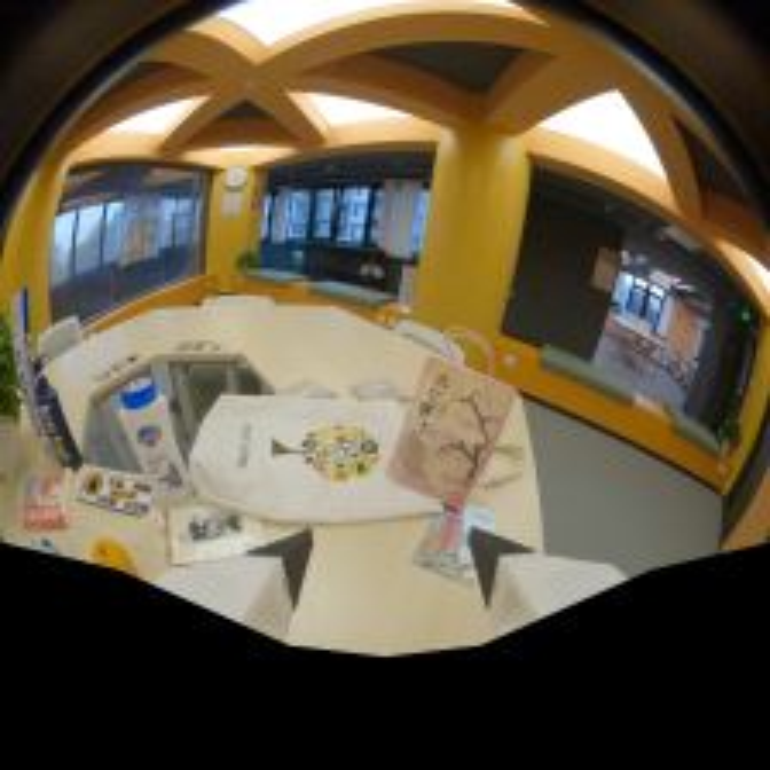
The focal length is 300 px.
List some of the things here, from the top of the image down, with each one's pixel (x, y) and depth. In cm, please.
1. round wall clock: [235, 177], 323.2 cm
2. green plant: [252, 259], 395.1 cm
3. white chair: [414, 331], 129.5 cm
4. white bottle with blue cap: [146, 421], 29.3 cm
5. pink paper gift bag: [455, 421], 45.7 cm
6. white canvas tote bag: [252, 455], 48.9 cm
7. colorful booklet: [197, 531], 33.1 cm
8. colorful booklet: [445, 548], 39.1 cm

